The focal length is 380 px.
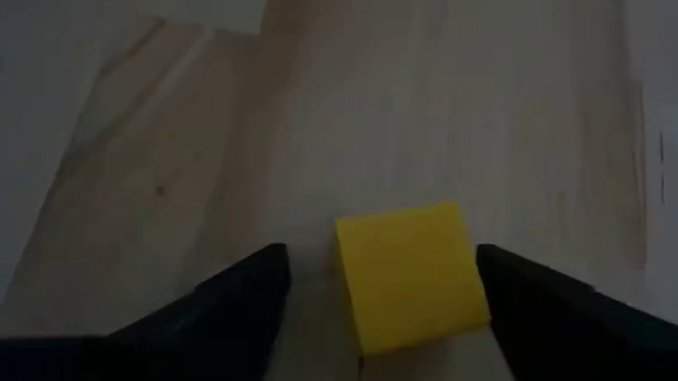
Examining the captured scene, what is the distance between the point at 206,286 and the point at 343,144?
62 millimetres

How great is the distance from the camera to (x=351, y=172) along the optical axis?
118mm

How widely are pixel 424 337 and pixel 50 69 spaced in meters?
0.14

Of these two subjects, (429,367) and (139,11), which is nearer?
(429,367)

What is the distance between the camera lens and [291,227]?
111 millimetres

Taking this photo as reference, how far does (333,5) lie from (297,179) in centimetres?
6.7

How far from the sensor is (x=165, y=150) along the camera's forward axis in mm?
115

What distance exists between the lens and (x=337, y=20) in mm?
135

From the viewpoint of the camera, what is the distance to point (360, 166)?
0.12 meters

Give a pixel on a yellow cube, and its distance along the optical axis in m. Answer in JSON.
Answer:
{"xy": [409, 274], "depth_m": 0.087}

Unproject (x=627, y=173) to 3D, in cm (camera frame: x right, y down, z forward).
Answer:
(9.8, -0.6, 12.5)

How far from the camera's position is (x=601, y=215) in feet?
0.39

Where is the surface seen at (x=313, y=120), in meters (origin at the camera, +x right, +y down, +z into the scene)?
(-0.008, -0.022, 0.122)

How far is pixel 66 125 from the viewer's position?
115mm

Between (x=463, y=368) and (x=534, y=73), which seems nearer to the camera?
(x=463, y=368)

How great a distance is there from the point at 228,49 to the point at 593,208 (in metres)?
0.13

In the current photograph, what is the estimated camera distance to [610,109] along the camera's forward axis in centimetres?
13.2

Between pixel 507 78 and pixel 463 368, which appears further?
pixel 507 78
